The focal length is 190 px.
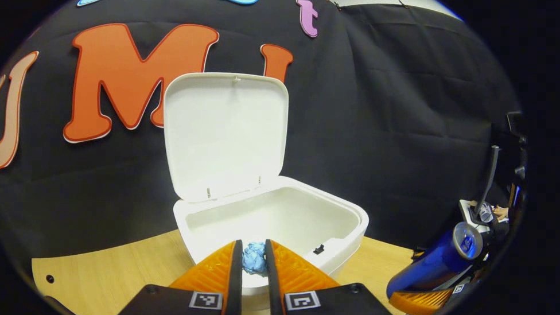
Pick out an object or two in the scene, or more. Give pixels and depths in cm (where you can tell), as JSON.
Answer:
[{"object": "wooden desk", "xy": [115, 275]}, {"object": "white garbage bin", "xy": [280, 229], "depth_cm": 32.4}, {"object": "blue crumpled paper", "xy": [255, 257], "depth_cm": 12.9}, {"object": "can", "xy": [436, 264]}]

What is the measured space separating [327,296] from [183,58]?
1.666ft

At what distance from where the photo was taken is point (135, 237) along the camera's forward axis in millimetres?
368

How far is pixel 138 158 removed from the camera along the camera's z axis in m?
0.338

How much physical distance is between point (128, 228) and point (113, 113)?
1.172 ft

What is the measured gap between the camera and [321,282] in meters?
0.088

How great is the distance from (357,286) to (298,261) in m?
0.054

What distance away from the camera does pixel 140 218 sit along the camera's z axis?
375mm

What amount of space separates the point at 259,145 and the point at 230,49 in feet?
1.201

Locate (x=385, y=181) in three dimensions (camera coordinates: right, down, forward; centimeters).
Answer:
(56.5, 13.4, 85.0)

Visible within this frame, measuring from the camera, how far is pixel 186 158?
22.0 centimetres

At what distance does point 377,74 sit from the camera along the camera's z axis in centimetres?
81.6

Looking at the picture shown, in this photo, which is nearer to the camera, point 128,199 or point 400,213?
point 128,199

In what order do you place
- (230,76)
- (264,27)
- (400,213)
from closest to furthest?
(230,76)
(264,27)
(400,213)

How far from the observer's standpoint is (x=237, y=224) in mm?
280

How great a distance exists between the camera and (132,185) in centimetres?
34.0

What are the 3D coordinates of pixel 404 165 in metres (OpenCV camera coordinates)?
(0.644, 0.037, 0.787)

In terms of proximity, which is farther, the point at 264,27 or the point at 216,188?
the point at 264,27
